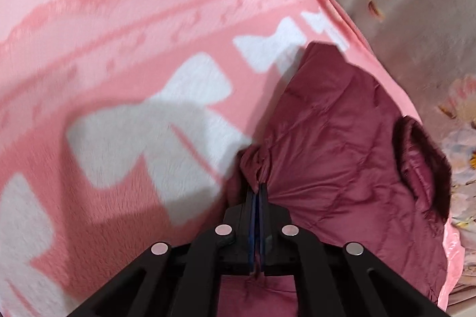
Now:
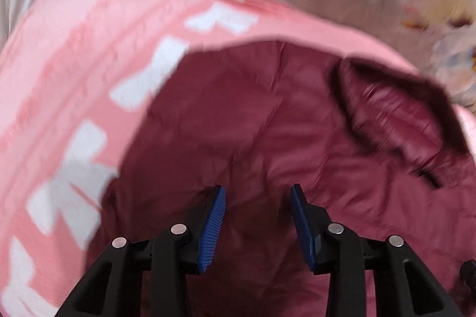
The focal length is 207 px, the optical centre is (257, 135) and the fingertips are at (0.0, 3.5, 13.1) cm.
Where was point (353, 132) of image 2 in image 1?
[400, 173]
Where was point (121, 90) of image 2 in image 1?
[245, 42]
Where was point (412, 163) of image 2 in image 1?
[417, 209]
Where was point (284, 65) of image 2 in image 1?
[377, 102]
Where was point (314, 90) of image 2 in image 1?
[386, 131]
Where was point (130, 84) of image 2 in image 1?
[254, 42]
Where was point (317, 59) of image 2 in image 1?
[392, 108]
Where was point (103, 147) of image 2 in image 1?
[227, 98]
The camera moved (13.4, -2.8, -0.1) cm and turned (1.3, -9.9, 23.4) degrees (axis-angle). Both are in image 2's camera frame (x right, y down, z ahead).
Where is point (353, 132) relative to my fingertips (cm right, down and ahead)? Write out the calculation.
Match in image 1: (400, 173)
Lens distortion: too large to triangulate
Estimated depth ≈ 18.9 cm
Right of the camera ≈ 9.4 cm
Down from the camera ≈ -0.4 cm
From the fingertips = (right, down, depth) - fingertips = (9.4, -0.4, 18.9) - (0.0, 3.5, 13.1) = (9.4, -3.9, 5.8) cm
Between the fingers? no
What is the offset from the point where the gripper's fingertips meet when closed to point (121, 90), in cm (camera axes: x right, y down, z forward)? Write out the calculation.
Match in image 1: (245, 42)
Lens distortion: too large to triangulate
Estimated depth ≈ 18.5 cm
Right of the camera ≈ -14.8 cm
Down from the camera ≈ -4.9 cm
From the fingertips = (right, down, depth) - fingertips = (-14.8, -4.9, 18.5) - (0.0, 3.5, 13.1) = (-14.8, -8.4, 5.4) cm
Between the fingers? no
